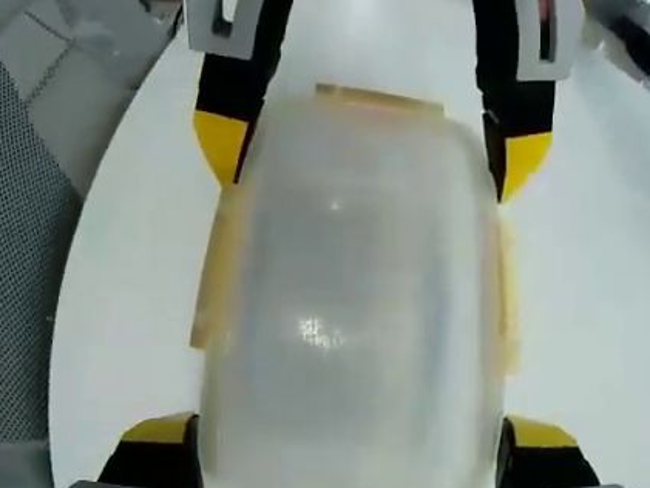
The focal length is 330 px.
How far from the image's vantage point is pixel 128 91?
258 millimetres

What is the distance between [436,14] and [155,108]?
1.085 ft

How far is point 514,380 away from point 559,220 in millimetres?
134

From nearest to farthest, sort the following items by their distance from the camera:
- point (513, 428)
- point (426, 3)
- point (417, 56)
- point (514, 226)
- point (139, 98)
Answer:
point (513, 428) < point (514, 226) < point (139, 98) < point (417, 56) < point (426, 3)

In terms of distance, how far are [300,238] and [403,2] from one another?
0.348 metres

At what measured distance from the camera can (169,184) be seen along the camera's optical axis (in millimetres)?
203

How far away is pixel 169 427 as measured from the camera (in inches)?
3.77

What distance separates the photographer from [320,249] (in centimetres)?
18.4

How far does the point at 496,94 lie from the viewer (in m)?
0.088

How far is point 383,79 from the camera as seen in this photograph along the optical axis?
0.250 m

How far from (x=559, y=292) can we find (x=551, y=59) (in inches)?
6.99

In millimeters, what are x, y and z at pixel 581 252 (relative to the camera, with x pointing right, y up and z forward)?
(202, -1, 202)

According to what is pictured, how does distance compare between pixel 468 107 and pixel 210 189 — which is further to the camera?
pixel 468 107

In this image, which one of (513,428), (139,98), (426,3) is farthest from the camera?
(426,3)

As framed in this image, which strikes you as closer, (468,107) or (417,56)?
(468,107)

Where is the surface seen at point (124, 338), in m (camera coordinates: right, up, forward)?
(-0.122, -0.053, 0.164)

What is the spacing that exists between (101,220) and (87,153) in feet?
0.303

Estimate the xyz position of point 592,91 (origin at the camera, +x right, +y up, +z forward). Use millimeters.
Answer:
(357, 224, 301)

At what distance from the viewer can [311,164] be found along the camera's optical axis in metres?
0.196

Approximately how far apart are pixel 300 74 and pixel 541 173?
21.5 centimetres

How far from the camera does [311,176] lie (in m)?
0.194

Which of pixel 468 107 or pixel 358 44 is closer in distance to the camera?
pixel 468 107

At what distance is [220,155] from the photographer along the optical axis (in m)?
0.112
